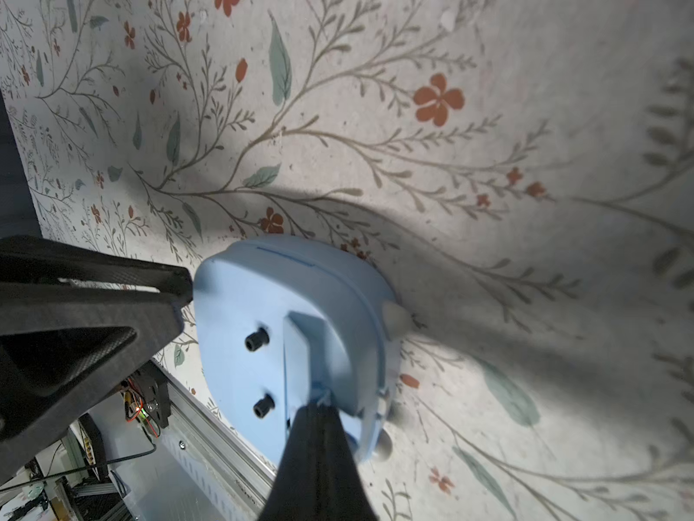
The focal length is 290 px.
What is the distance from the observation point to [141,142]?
19.4 centimetres

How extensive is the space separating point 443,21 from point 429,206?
5.1 cm

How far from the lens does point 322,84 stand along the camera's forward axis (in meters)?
0.113

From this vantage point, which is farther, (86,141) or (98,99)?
(86,141)

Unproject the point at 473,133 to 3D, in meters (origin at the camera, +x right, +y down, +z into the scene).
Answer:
(0.038, -0.036, 0.093)

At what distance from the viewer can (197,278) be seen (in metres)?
0.127

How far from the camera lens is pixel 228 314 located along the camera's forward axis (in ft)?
0.394

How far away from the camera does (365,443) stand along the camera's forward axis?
0.366 ft

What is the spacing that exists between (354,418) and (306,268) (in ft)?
0.168

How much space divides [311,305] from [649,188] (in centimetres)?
9.2

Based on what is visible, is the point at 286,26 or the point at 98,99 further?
the point at 98,99

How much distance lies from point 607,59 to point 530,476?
0.125 meters

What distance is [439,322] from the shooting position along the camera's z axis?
116mm

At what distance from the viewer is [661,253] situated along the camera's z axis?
0.081 meters

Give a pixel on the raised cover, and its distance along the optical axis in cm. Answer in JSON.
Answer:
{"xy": [300, 355], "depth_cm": 9.8}

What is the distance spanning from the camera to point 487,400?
0.115 meters

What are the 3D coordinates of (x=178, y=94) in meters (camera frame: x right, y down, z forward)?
(-0.098, -0.090, 0.159)

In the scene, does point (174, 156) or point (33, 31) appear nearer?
point (174, 156)
